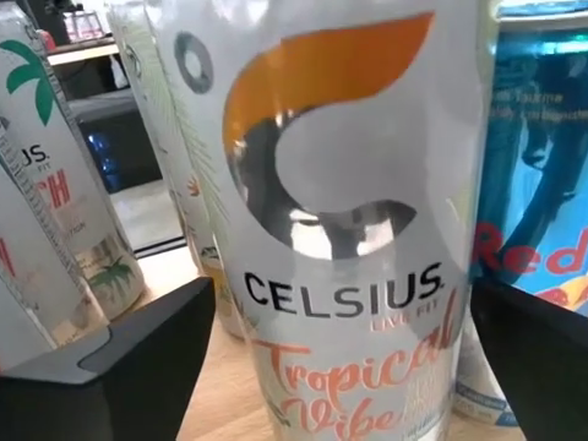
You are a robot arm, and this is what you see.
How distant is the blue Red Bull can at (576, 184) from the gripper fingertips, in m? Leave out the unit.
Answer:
0.061
